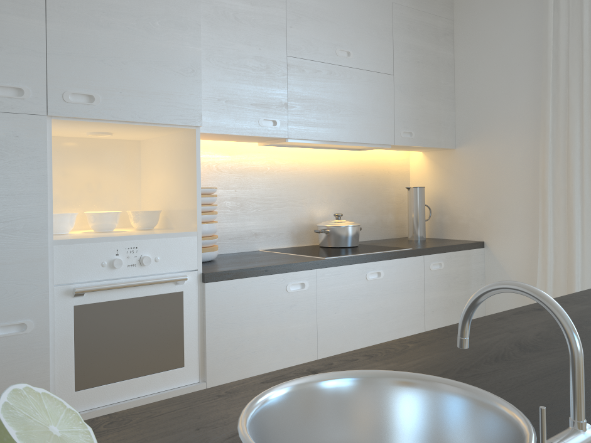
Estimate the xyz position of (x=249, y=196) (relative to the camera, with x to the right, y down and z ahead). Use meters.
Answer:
(-0.26, -0.14, 3.12)

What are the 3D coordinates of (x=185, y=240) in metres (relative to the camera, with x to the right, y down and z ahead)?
(-0.44, 0.07, 2.25)

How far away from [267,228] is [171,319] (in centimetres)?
109

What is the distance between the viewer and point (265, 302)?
2.48m

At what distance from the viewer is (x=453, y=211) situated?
370 cm

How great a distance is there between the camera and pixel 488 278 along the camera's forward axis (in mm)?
3518

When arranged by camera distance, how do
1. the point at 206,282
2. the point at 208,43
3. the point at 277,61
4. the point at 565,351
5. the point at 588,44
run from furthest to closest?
the point at 588,44 > the point at 277,61 > the point at 208,43 > the point at 206,282 > the point at 565,351

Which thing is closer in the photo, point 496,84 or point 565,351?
point 565,351

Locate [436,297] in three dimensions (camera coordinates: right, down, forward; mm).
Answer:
(815, 435, 3238)

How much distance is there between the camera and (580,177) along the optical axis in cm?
297

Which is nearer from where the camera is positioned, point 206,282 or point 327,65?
point 206,282

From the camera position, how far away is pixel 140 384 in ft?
7.05

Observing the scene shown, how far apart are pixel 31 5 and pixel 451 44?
104 inches

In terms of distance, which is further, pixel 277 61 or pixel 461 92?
pixel 461 92

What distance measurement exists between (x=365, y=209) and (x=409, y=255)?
687 millimetres

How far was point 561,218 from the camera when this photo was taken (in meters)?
3.07

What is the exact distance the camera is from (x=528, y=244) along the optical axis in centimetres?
330

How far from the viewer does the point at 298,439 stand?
0.93m

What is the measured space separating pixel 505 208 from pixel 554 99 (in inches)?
27.8

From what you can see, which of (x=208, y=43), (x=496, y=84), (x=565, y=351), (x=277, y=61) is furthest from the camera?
(x=496, y=84)

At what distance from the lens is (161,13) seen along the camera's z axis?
2.13 meters

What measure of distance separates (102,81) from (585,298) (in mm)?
1747

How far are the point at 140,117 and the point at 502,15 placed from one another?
2.40 meters
